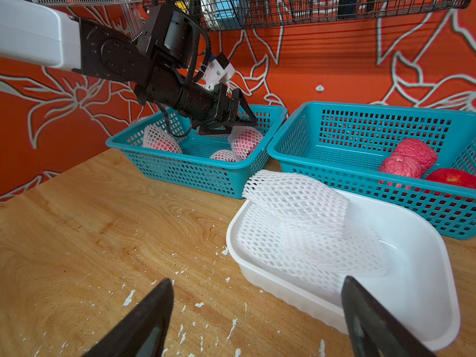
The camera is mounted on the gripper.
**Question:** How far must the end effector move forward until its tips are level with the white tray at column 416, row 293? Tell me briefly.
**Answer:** Approx. 9.3 cm.

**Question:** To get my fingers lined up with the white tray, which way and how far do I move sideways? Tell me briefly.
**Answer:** That's 18.8 cm to the right.

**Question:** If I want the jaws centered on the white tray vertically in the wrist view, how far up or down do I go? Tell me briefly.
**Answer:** A correction of 13.8 cm down.

